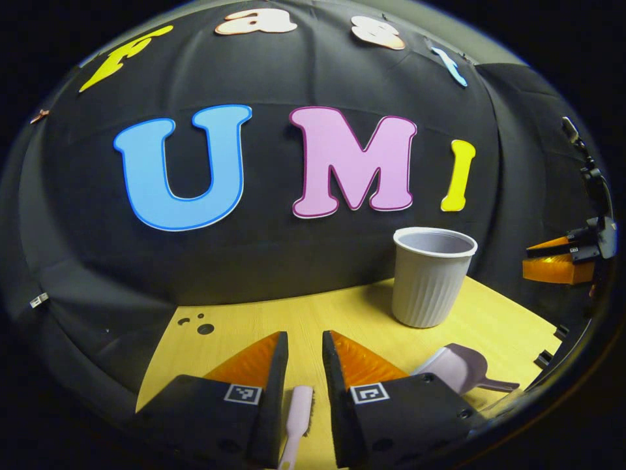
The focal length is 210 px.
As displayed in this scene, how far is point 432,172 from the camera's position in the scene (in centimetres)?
51.3

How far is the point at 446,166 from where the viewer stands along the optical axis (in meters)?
0.52

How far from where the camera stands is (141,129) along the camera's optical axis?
0.30m

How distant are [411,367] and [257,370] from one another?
40.4cm

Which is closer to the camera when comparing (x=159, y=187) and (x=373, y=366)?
(x=373, y=366)

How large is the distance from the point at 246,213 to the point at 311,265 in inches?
9.00

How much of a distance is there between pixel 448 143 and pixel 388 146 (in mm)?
244

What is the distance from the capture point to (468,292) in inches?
21.62

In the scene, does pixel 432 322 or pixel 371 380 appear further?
pixel 432 322

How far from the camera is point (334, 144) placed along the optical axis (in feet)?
1.43

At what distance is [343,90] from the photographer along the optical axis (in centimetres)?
38.4

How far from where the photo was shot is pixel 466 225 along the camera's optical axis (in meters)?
0.64

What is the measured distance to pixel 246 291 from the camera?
0.55 m

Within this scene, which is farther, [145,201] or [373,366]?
[145,201]

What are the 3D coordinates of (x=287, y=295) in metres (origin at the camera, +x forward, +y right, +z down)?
(0.583, -0.074, 0.200)

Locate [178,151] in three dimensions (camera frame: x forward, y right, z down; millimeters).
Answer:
(358, -294, -215)

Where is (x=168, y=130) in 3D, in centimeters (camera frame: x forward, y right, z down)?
(32.7, -31.7, -27.2)

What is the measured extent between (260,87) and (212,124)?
5.66 inches

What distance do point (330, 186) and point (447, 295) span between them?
39.9 centimetres

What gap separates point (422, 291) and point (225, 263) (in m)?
0.49

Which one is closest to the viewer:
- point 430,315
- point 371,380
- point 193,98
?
point 371,380

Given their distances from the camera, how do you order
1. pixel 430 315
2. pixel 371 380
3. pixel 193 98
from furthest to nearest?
pixel 430 315, pixel 193 98, pixel 371 380

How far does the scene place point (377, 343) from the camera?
1.367 ft
